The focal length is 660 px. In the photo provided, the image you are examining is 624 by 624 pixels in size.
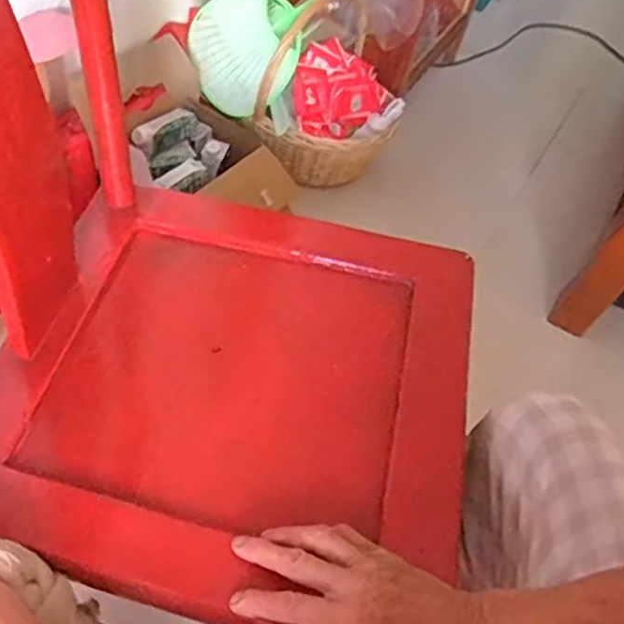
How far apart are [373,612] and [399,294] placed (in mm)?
331

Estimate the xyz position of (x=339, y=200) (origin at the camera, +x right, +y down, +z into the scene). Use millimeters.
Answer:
(61, -269, 1636)

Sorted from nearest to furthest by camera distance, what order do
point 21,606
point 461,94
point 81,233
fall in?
point 21,606 < point 81,233 < point 461,94

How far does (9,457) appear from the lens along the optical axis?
485 millimetres

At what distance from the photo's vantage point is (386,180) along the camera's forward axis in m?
1.67

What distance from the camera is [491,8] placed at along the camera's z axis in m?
2.30

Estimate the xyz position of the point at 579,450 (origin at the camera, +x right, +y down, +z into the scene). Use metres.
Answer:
(0.208, 0.110, 0.542)

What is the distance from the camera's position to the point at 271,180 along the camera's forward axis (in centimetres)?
126.3

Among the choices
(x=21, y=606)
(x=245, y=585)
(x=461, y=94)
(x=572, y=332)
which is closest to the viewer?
(x=21, y=606)

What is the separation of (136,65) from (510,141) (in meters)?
1.12

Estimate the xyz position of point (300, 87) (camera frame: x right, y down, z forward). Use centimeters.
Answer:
(-2.8, -44.0, 132.1)

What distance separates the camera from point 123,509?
1.537 feet

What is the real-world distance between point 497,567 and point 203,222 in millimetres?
424

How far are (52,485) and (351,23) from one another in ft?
4.00

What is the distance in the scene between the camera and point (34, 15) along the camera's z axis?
40.65 inches

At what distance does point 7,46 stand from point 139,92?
2.661 ft

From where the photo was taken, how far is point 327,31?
4.536 feet

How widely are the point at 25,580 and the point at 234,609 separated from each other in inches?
5.62

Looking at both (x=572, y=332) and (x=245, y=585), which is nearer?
(x=245, y=585)

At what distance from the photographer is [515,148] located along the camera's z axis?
6.317 ft

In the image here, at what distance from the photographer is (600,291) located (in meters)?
1.22

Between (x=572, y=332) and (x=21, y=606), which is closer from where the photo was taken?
(x=21, y=606)

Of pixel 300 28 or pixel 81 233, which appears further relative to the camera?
pixel 300 28
